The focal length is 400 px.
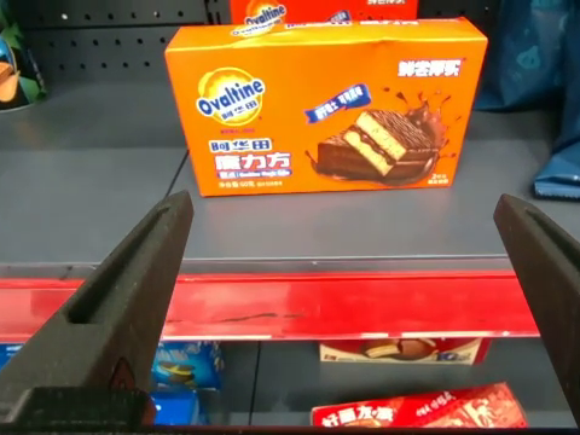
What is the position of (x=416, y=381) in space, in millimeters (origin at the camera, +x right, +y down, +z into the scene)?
(193, 250, 585)

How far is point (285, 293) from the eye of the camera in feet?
0.76

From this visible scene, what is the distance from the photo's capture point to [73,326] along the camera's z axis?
0.252 ft

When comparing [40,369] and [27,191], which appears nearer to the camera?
[40,369]

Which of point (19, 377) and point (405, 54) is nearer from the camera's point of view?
point (19, 377)

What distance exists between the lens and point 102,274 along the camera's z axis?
0.291ft

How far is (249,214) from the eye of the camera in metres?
0.27

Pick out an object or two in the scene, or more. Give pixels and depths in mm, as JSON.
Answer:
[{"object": "orange box", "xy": [326, 109], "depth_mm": 237}]

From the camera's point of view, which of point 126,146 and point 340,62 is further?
point 126,146

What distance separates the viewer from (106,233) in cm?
26.3

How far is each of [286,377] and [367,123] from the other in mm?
481

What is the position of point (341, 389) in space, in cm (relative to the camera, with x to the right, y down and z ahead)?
(7.8, 25.9, 58.6)

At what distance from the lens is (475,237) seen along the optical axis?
0.23 meters

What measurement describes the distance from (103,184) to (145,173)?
31mm

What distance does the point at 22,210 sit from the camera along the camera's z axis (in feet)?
0.95

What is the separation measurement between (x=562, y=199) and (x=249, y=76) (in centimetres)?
22.0

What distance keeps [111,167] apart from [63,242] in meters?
0.09

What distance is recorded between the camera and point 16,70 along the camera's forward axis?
0.41 meters
